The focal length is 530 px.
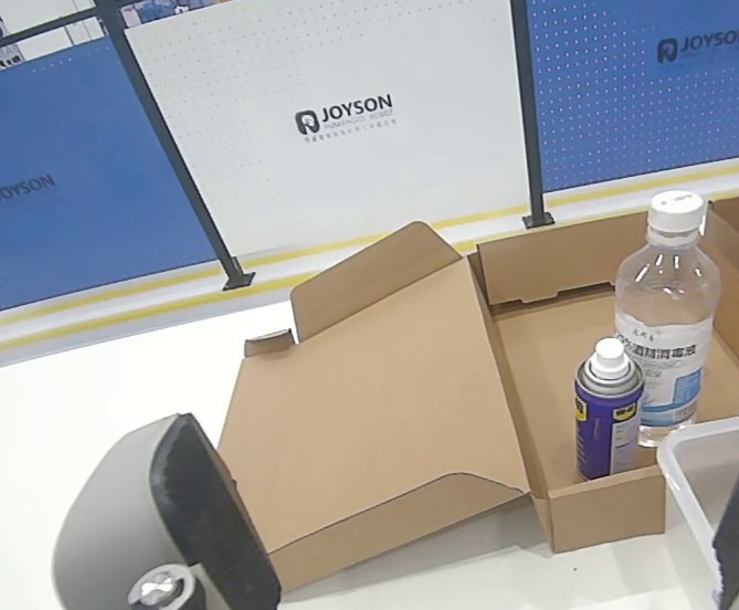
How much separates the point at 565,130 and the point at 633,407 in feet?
7.674

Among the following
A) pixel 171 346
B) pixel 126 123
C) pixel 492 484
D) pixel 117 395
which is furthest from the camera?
pixel 126 123

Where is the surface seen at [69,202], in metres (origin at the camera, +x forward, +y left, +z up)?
(2.695, 1.303, 0.429)

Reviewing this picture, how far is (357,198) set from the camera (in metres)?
2.609

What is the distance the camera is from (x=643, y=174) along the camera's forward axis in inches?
96.05

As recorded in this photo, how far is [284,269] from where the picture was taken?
2716 millimetres

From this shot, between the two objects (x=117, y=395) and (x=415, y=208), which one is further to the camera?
(x=415, y=208)

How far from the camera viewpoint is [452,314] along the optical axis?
0.479m

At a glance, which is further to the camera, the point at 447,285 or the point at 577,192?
the point at 577,192

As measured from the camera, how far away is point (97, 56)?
239.9 centimetres

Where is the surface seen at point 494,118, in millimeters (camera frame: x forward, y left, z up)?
(2383, -533, 788)

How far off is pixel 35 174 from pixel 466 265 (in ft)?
8.643

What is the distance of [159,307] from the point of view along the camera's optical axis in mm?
2733

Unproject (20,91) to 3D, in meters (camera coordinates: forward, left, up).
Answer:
(2.473, 1.346, 0.815)

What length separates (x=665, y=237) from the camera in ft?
0.975

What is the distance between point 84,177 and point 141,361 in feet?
7.358

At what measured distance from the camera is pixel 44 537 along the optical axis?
0.479m

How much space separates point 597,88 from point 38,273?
2.709 metres

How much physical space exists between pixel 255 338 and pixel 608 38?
2198 mm

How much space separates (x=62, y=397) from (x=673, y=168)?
8.497 feet

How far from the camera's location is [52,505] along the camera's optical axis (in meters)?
0.512

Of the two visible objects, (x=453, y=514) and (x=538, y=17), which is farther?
(x=538, y=17)

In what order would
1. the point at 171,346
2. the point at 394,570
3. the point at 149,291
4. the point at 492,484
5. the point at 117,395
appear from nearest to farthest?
the point at 492,484 → the point at 394,570 → the point at 117,395 → the point at 171,346 → the point at 149,291
